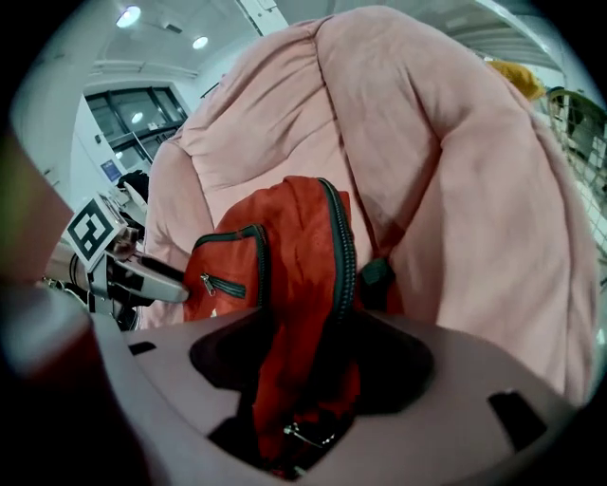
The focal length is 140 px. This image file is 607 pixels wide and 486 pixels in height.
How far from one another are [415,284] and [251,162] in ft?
0.98

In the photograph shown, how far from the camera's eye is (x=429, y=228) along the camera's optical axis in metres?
0.09

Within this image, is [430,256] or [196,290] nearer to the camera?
[430,256]

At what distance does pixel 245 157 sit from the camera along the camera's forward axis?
9.11 inches

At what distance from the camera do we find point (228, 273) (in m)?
0.14

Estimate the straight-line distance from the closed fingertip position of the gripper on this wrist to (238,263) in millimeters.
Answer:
77

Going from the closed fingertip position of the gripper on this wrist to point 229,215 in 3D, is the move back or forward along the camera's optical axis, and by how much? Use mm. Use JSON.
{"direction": "forward", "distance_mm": 56}

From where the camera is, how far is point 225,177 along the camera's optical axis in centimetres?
26.6

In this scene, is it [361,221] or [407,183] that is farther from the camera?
[361,221]

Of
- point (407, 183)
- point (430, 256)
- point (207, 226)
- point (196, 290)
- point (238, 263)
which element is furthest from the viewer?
point (207, 226)

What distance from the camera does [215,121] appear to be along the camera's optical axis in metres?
0.19

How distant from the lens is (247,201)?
14.5cm

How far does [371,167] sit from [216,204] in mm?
315

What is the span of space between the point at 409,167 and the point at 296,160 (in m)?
0.17

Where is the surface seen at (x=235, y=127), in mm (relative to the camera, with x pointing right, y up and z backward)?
(-123, 194, -193)

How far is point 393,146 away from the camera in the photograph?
0.11m

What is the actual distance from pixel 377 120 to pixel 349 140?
5.1 centimetres

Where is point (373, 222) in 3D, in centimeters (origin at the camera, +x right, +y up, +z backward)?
(8.5, 2.3, -17.3)

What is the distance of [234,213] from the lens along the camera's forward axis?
0.15m

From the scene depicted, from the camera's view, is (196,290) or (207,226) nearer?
(196,290)

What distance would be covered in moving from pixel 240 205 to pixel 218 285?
0.319 ft

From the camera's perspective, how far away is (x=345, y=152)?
0.18 m

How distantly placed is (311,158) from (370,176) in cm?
10.1

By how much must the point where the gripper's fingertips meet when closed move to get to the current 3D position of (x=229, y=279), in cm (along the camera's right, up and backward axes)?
(-7.9, 1.0, -3.7)

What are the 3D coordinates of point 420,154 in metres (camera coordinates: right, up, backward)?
(0.095, 0.073, -0.090)

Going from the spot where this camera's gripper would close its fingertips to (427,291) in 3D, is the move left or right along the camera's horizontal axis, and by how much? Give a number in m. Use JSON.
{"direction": "right", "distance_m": 0.090}

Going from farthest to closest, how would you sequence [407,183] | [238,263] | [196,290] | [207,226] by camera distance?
[207,226], [196,290], [238,263], [407,183]
